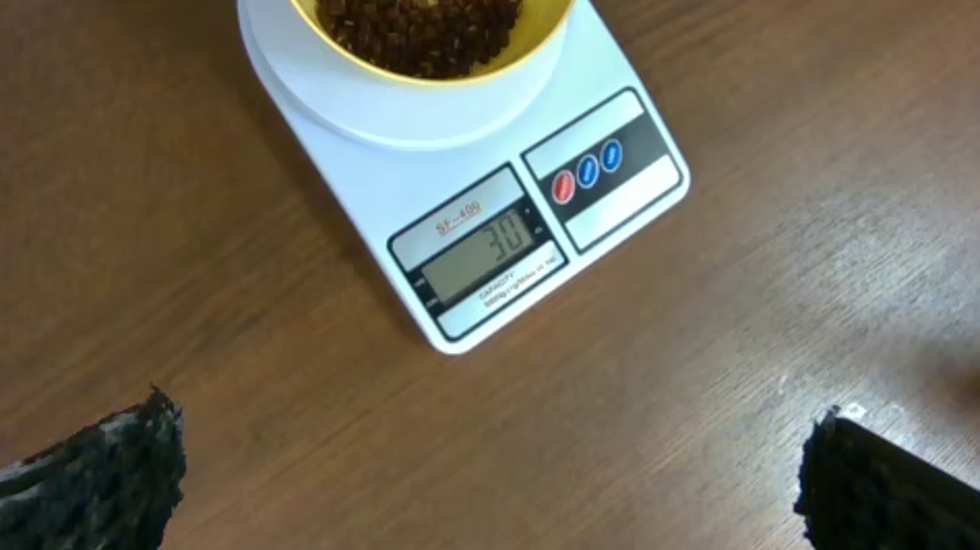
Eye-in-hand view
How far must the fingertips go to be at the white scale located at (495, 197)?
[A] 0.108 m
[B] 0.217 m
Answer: [B]
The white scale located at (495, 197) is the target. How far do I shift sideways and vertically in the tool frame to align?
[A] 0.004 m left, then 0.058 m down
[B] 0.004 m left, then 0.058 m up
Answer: [A]
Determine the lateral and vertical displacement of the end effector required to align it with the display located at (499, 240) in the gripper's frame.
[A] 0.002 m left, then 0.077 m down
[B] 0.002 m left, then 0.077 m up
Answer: [A]
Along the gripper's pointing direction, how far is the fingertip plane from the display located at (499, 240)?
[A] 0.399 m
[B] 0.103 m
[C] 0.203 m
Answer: [C]
